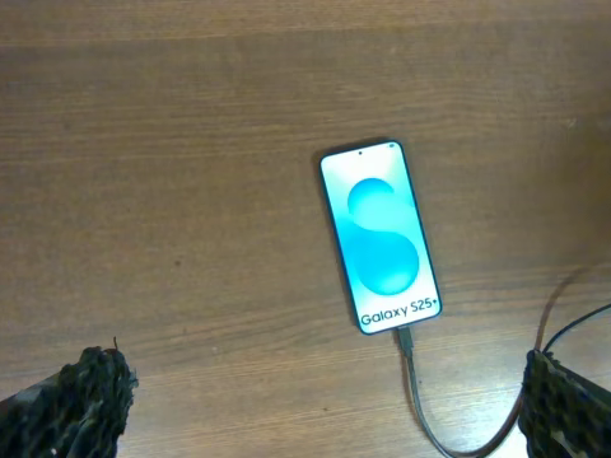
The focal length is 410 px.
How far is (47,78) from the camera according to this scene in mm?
358

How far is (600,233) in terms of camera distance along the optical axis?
37.2 centimetres

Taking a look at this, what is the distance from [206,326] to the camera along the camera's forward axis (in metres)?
0.35

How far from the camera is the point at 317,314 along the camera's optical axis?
1.170 feet

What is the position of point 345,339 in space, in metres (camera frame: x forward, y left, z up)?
(0.357, -0.035, -0.095)

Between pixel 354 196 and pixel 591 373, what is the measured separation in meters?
0.28

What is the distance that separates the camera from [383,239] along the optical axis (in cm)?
35.3

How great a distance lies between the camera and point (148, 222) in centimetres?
35.5

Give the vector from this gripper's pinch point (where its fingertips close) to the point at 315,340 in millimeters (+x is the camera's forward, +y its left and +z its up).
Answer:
(261, -3, -62)

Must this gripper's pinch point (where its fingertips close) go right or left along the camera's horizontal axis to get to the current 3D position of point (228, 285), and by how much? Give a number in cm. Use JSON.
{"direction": "left", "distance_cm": 7.0}

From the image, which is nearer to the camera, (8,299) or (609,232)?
(8,299)

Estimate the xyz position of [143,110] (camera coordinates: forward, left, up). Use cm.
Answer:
(36.0, 13.7, 10.1)

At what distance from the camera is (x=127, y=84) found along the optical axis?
361mm

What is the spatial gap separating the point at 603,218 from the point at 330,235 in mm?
264

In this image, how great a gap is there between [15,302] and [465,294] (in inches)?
14.85

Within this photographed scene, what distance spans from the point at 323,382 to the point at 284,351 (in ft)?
0.14

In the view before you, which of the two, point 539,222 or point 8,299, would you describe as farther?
point 539,222

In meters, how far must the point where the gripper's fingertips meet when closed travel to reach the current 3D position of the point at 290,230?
0.27

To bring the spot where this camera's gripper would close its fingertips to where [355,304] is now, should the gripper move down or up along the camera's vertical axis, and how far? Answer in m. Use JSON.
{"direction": "down", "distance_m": 0.031}

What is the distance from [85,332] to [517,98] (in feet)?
1.42

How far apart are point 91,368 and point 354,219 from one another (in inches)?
10.93

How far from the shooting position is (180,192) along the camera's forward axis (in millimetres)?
358

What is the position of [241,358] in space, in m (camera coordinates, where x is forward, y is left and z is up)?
(0.352, 0.053, -0.109)

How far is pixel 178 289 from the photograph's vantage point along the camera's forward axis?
1.158 ft
